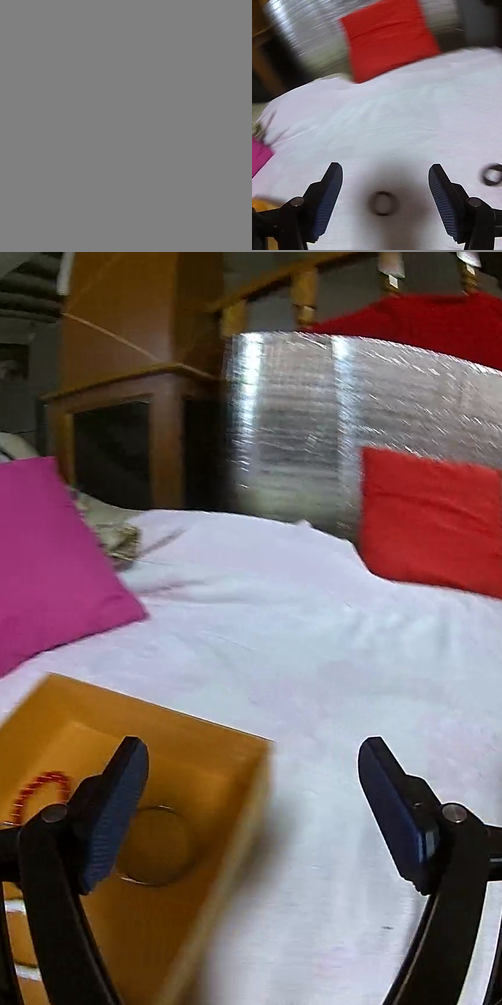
[request] I'd like the distance from the camera to the spot at <375, 128>. [centimeters] Just the number.
[reply] 47.1
[request] For this image, determine the depth of the spot at <277, 30>. [centimeters] Just the number.
[reply] 90.2
[request] How far back from the lens is the spot at <255, 27>, in centimeters? Just the number.
[reply] 79.1
